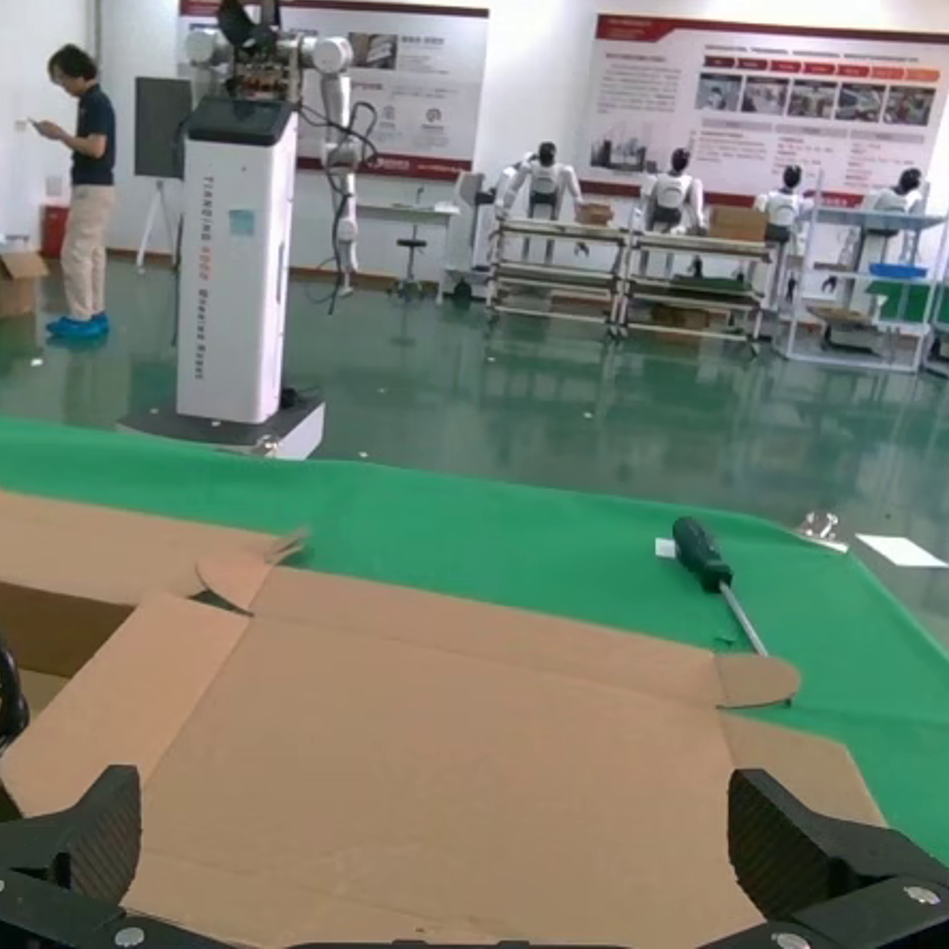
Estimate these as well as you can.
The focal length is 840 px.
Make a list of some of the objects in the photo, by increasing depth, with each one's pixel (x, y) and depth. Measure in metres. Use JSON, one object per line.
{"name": "green screwdriver", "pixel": [697, 549], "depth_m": 0.657}
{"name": "white paper sheet", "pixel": [900, 551], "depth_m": 2.850}
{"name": "white humanoid robot", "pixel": [864, 247], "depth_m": 5.595}
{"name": "white humanoid robot", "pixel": [785, 206], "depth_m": 5.764}
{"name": "brown cardboard carton", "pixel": [727, 221], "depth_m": 5.948}
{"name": "white humanoid robot", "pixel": [673, 200], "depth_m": 6.062}
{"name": "white humanoid robot", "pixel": [549, 183], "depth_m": 6.419}
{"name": "brown cardboard carton", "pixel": [590, 213], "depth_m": 6.464}

